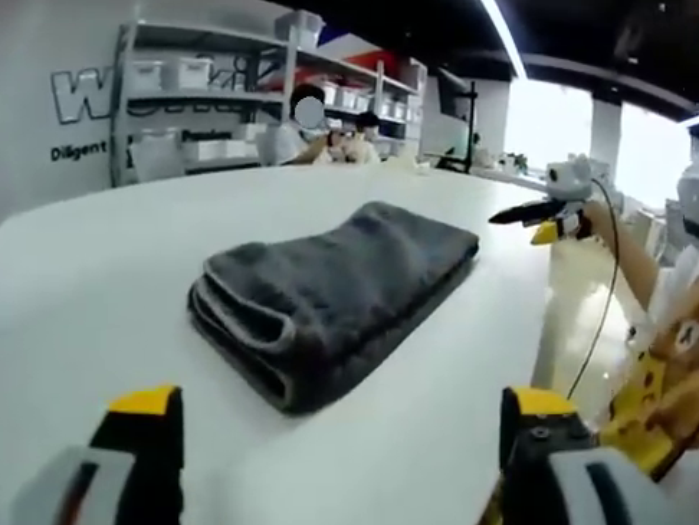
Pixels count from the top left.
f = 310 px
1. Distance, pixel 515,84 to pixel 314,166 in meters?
5.43 meters
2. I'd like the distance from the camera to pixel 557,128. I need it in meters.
4.25 meters
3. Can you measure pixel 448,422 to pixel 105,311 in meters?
0.32 meters
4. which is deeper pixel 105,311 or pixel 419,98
Pixel 419,98
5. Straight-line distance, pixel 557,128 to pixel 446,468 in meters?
6.18 meters
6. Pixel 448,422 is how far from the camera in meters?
0.17 meters
